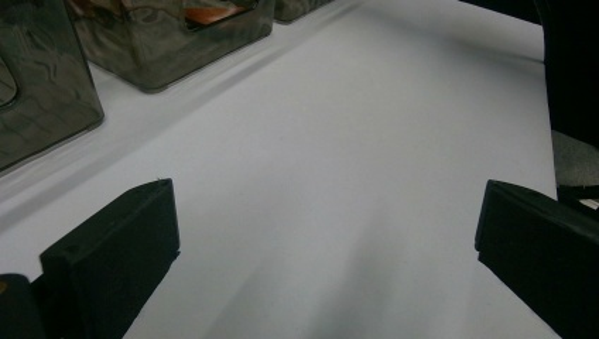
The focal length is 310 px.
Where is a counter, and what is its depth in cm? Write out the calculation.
Pixel: (352, 141)
Endpoints: (17, 169), (551, 169)
Size in the image = 551 - 17 = 534 px
Actual size ≈ 33.2 cm
Depth = focal length · actual size / size in the image = 310 · 33.2 / 534 = 19.3 cm
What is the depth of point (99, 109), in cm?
17.8
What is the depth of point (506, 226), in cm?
7.0
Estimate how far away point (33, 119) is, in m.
0.15
